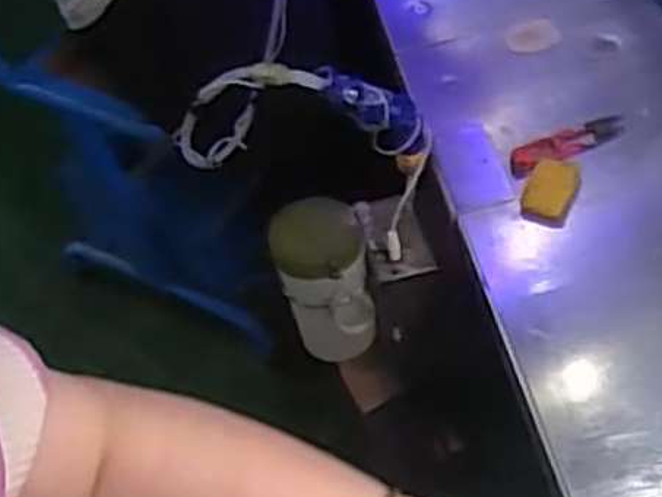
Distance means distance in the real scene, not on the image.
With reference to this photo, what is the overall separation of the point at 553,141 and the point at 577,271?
0.382ft

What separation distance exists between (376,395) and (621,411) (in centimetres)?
27.9

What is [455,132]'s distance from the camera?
780 mm

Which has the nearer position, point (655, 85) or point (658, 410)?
point (658, 410)

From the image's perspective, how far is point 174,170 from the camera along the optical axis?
142.6cm

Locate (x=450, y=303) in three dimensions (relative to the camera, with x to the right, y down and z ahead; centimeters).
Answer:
(10.3, 4.7, 83.0)

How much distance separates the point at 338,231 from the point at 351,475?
1.247 ft

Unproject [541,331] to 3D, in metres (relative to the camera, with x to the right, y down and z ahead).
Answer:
(0.145, 0.057, 0.665)

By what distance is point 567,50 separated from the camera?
0.834 metres

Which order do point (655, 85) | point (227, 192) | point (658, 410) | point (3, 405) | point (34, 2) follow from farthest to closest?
point (227, 192), point (34, 2), point (655, 85), point (658, 410), point (3, 405)

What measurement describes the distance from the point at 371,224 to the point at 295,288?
8.6cm

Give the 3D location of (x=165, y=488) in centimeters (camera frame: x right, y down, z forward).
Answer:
(-6.6, 9.6, 39.4)

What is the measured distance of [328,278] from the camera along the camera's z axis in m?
0.786

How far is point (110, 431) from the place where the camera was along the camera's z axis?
0.398 meters

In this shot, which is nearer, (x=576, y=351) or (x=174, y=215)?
(x=576, y=351)

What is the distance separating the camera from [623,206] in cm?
72.3

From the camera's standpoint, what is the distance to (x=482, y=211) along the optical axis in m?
0.739

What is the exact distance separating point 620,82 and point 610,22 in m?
0.082

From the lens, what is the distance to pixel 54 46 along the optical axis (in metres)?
1.293

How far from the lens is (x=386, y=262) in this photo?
0.786 m

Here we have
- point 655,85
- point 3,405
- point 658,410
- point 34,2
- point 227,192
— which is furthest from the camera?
point 227,192

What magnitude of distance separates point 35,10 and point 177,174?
0.296m

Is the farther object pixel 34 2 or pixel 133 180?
pixel 133 180
